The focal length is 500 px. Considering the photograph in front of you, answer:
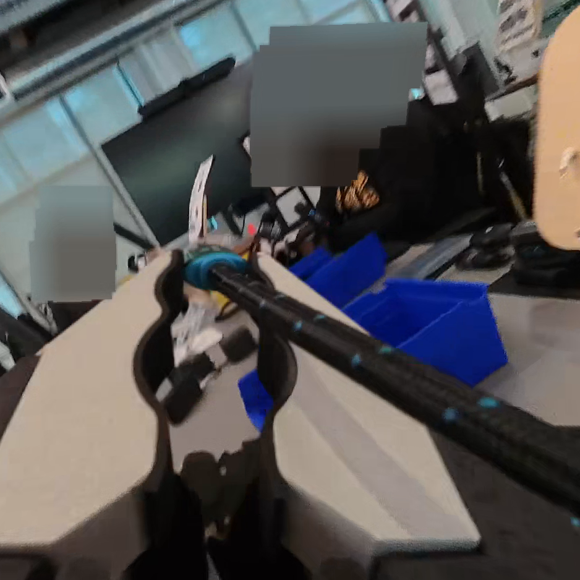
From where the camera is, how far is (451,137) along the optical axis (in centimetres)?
161.6

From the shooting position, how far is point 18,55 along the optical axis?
4419mm

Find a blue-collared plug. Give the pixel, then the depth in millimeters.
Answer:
(205, 270), 123 millimeters

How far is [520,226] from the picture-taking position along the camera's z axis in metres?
0.76

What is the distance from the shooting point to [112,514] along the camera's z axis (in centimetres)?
6.3

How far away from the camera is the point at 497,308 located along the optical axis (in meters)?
0.77

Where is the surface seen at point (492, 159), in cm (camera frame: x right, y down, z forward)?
(56.4, -36.9, 155.7)

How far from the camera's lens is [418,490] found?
2.82 inches

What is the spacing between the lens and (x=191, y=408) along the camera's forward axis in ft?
3.42

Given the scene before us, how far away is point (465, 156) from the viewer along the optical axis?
1.61 meters
